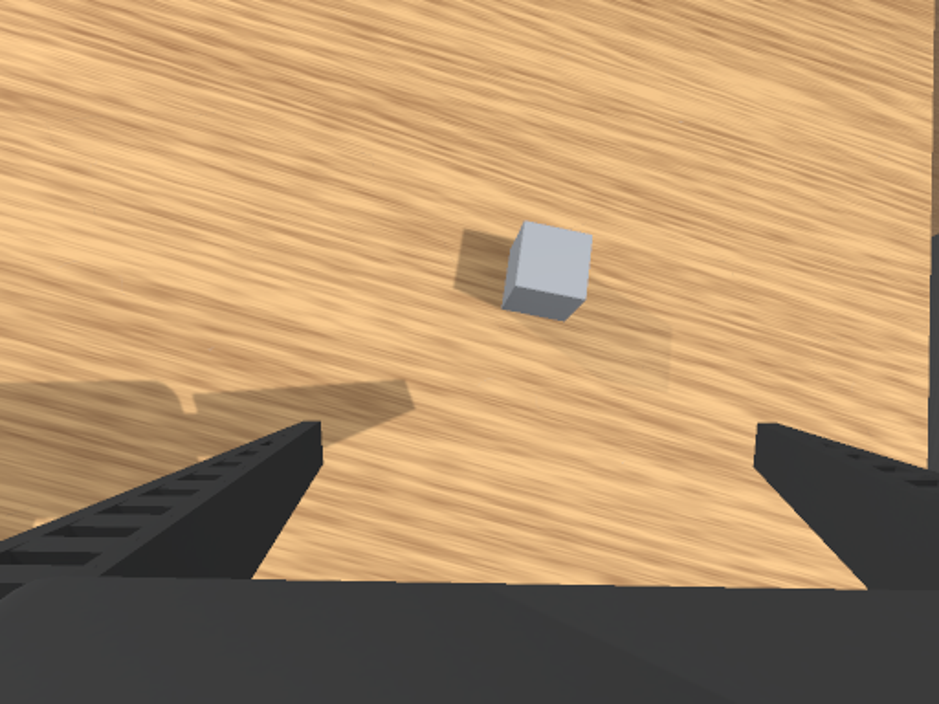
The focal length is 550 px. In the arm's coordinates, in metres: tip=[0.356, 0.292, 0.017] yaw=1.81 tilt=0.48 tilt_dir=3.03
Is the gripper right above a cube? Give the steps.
Cube: at (547, 272)
Where the gripper would land: (475, 464)
Offset right in the image ~ 0.025 m
Offset up in the image ~ 0.076 m
Image right, in the arm's axes = (cos(yaw), sin(yaw)) = (cos(1.81), sin(1.81)) = (-0.237, 0.972)
Image up, in the arm's axes = (-sin(yaw), cos(yaw)) = (-0.972, -0.237)
Move = offset right * image right + offset up * image up = 0.025 * (-0.237, 0.972) + 0.076 * (-0.972, -0.237) = (-0.080, 0.006) m
New position = tip + move = (0.356, 0.292) + (-0.080, 0.006) = (0.276, 0.298) m
Distance to move = sqrt((-0.080)**2 + 0.006**2) = 0.080 m
Lined up (within 0.02 m)? 0.080 >= 0.02, so no
